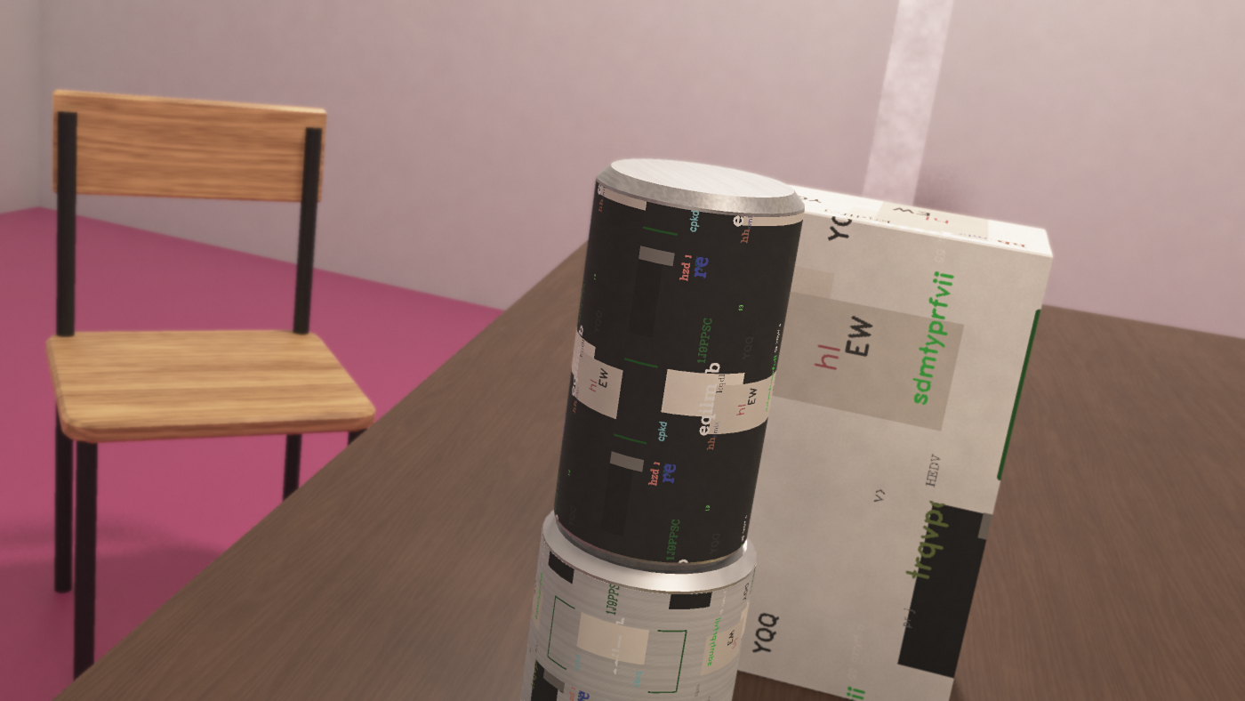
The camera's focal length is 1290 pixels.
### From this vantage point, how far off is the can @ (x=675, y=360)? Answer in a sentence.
Looking through the camera, the can @ (x=675, y=360) is about 15.3 in away.

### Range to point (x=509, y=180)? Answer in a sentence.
Point (x=509, y=180) lies at roughly 164.0 in from the camera.

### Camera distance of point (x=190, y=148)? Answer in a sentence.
Relative to the camera, point (x=190, y=148) sits at a depth of 82.0 in.

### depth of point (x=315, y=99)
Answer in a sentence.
Seen from the camera, point (x=315, y=99) lies at a depth of 170.0 in.

